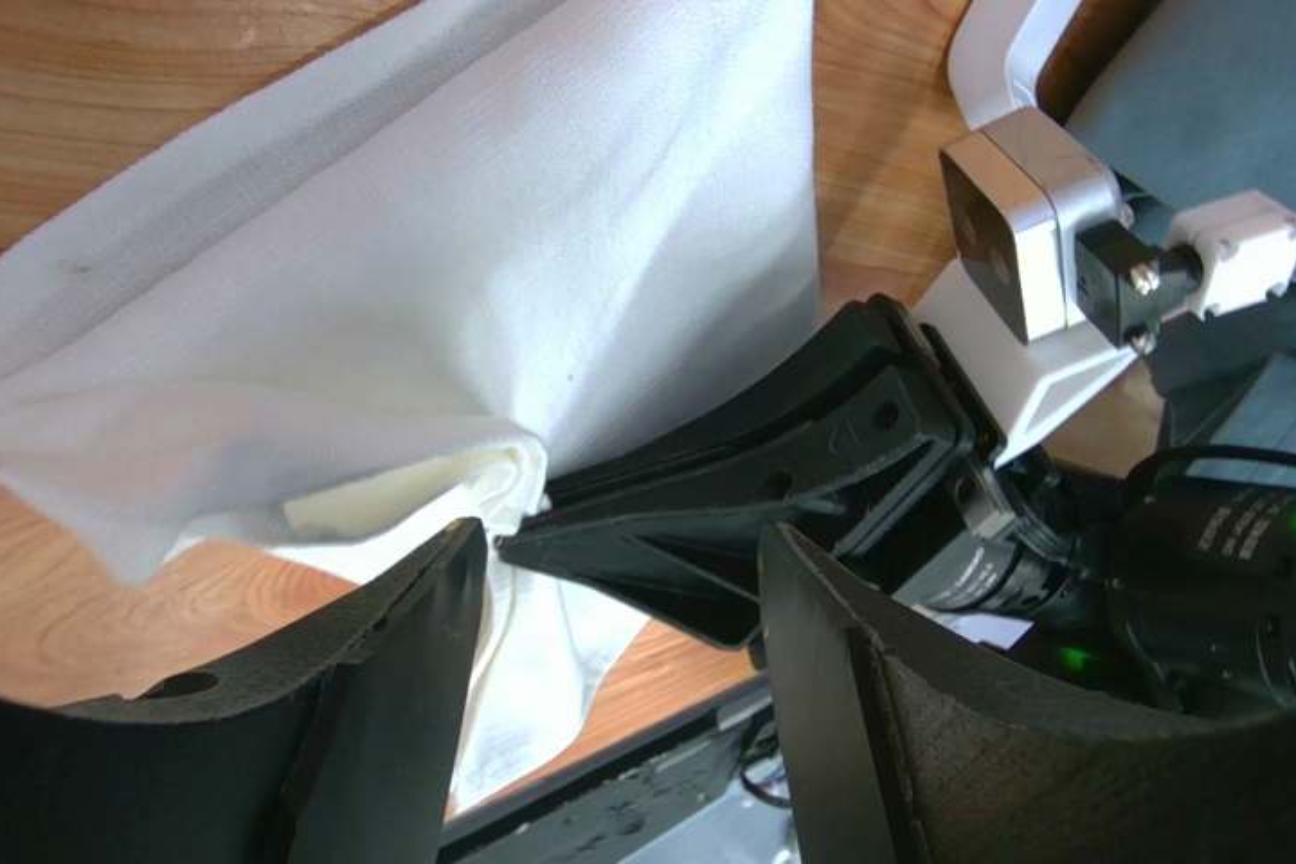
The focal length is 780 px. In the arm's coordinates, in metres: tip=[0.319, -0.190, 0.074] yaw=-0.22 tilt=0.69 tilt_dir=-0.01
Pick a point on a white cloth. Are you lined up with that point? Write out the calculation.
White cloth: at (450, 265)
Going straight down, the gripper lands at: (451, 367)
Gap right in the picture: about 0.005 m
Gap up in the picture: about 0.026 m
Picture right, in the arm's axes = (cos(yaw), sin(yaw)) = (cos(-0.22), sin(-0.22)) = (0.976, -0.218)
Picture up, in the arm's axes = (-sin(yaw), cos(yaw)) = (0.218, 0.976)
Move = gap right * picture right + gap up * picture up = 0.005 * (0.976, -0.218) + 0.026 * (0.218, 0.976) = (0.011, 0.024) m
Target = tip + move = (0.319, -0.190) + (0.011, 0.024) = (0.330, -0.166) m
Distance to move = sqrt(0.011^2 + 0.024^2) = 0.026 m
Lined up (within 0.02 m)? 0.026 >= 0.02, so no
